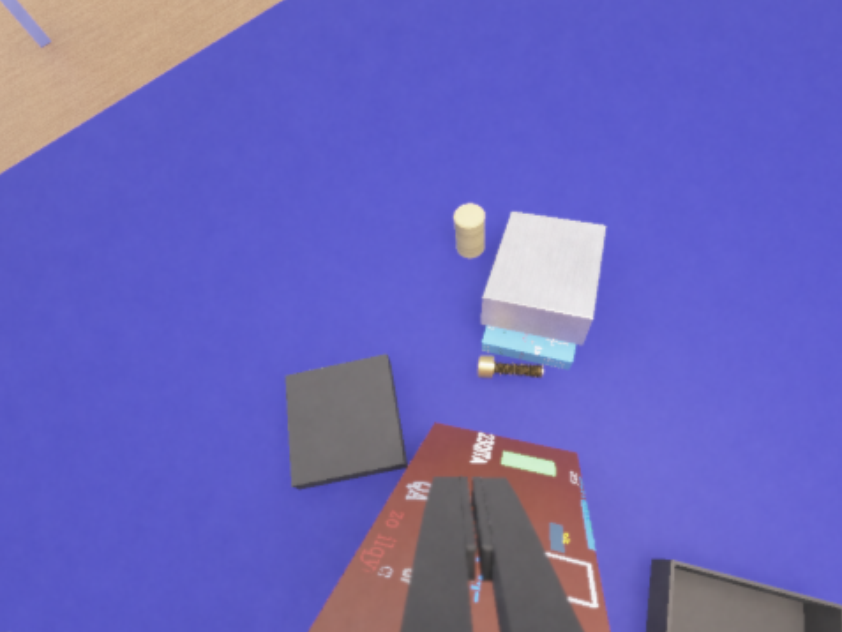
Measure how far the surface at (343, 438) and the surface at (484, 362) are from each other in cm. 12.5
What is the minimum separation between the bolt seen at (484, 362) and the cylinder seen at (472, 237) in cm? 10.3
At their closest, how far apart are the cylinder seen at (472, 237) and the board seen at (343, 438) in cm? 12.1
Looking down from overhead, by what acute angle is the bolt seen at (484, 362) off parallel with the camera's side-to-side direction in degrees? 8
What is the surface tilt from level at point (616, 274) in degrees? 0
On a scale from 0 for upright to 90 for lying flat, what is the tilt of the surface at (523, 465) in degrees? 37
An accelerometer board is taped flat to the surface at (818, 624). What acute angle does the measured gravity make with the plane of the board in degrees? 0
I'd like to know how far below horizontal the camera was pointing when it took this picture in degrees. 60
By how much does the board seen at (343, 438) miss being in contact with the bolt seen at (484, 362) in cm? 6.8
